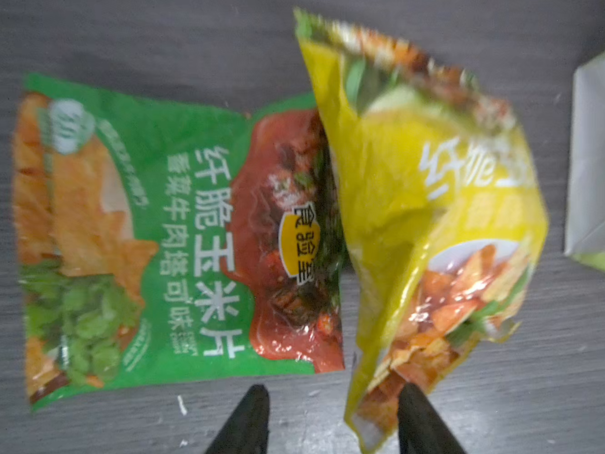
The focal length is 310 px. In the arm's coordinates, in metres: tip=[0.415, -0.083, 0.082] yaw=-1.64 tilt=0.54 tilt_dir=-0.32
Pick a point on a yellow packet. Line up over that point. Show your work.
Yellow packet: at (439, 196)
Going straight down, the gripper lands at: (313, 354)
Gap right in the picture ≈ 0.033 m
Gap up in the picture ≈ 0.060 m
Picture right, in the arm's axes = (cos(yaw), sin(yaw)) = (cos(-1.64), sin(-1.64)) = (-0.069, -0.998)
Picture up, in the arm's axes = (-sin(yaw), cos(yaw)) = (0.998, -0.069)
Move = gap right * picture right + gap up * picture up = 0.033 * (-0.069, -0.998) + 0.060 * (0.998, -0.069) = (0.058, -0.037) m
Target = tip + move = (0.415, -0.083) + (0.058, -0.037) = (0.473, -0.120) m
Distance to move = sqrt(0.058^2 + (-0.037)^2) = 0.069 m
Already lined up (within 0.02 m)? 0.069 >= 0.02, so no
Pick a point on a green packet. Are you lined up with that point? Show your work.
Green packet: at (179, 223)
Going straight down, the gripper lands at: (313, 354)
Gap right in the picture ≈ -0.057 m
Gap up in the picture ≈ 0.055 m
Picture right, in the arm's axes = (cos(yaw), sin(yaw)) = (cos(-1.64), sin(-1.64)) = (-0.069, -0.998)
Picture up, in the arm's axes = (-sin(yaw), cos(yaw)) = (0.998, -0.069)
Move = gap right * picture right + gap up * picture up = -0.057 * (-0.069, -0.998) + 0.055 * (0.998, -0.069) = (0.059, 0.053) m
Target = tip + move = (0.415, -0.083) + (0.059, 0.053) = (0.474, -0.030) m
Distance to move = sqrt(0.059^2 + 0.053^2) = 0.079 m
Lined up (within 0.02 m)? 0.079 >= 0.02, so no
